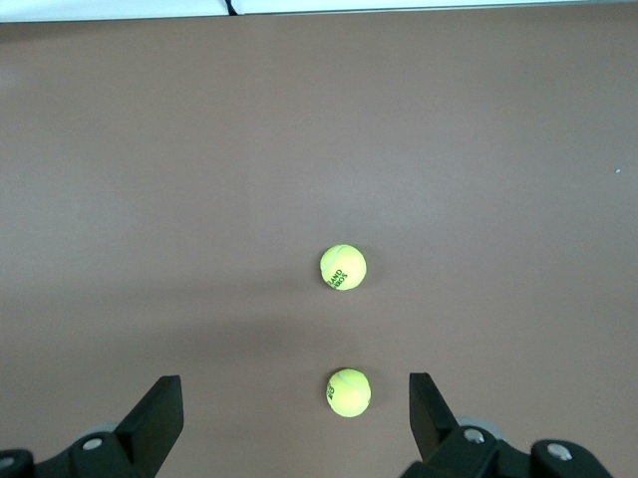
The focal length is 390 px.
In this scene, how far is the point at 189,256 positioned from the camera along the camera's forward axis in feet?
1.996

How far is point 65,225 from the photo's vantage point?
60.9 cm

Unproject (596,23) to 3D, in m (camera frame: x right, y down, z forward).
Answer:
(0.426, -0.337, 0.593)

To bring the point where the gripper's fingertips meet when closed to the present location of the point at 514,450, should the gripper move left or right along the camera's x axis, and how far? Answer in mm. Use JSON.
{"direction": "right", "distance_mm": 65}

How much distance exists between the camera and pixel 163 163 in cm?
60.4

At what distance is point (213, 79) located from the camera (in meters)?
0.600

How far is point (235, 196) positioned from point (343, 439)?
0.425m

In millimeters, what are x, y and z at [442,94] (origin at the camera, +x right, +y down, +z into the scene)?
(188, -228, 598)

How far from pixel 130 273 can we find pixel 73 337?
140mm

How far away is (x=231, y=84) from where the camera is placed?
1.969 ft

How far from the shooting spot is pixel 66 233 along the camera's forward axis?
609 millimetres

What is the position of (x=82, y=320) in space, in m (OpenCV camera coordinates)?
(-0.383, 0.128, 0.613)

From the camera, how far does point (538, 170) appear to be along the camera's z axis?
599 mm

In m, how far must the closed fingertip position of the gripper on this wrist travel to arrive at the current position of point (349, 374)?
0.442

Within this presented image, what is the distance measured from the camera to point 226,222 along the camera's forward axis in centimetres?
60.6

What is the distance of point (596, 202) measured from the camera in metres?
0.600

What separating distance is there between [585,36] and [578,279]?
1.243 ft

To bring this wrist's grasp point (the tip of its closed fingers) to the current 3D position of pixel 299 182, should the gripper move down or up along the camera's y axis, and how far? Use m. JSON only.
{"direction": "up", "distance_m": 0.150}

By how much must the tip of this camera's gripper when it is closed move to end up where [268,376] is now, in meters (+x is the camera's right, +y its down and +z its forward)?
(-0.073, 0.158, 0.450)

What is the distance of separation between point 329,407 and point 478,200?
15.94 inches

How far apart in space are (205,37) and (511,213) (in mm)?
553

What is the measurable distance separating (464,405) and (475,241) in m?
0.263
